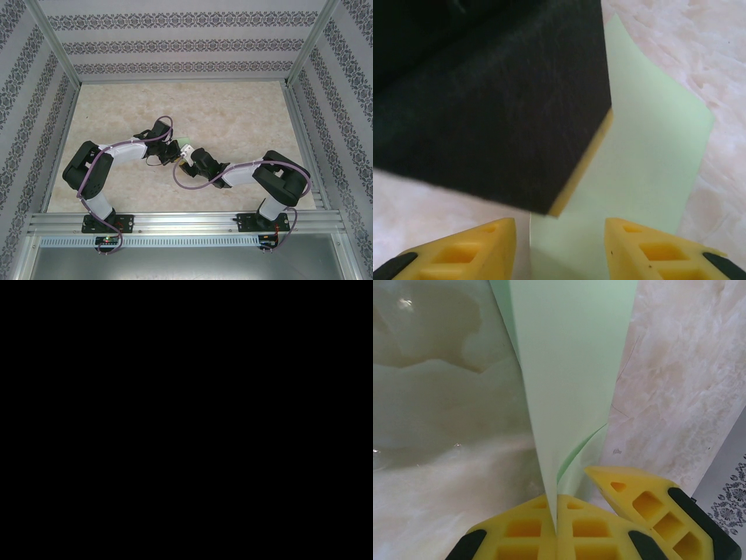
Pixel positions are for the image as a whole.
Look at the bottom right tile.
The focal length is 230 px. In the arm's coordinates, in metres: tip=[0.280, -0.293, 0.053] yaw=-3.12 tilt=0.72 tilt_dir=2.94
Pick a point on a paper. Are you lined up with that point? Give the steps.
Paper: pixel (571, 367)
Going straight down, the gripper lands at: (508, 455)
Error right in the picture ~ 0.042 m
Error up in the picture ~ 0.036 m
Picture right, in the arm's axes = (cos(yaw), sin(yaw)) = (cos(-3.12), sin(-3.12)) = (-1.000, -0.022)
Picture up, in the arm's axes = (-sin(yaw), cos(yaw)) = (0.022, -1.000)
Move = error right * picture right + error up * picture up = 0.042 * (-1.000, -0.022) + 0.036 * (0.022, -1.000) = (-0.041, -0.037) m
Goal = tip + move = (0.280, -0.293) + (-0.041, -0.037) = (0.239, -0.330) m
Length of the move = sqrt((-0.041)**2 + (-0.037)**2) = 0.055 m
Lined up (within 0.02 m)? 0.055 >= 0.02, so no
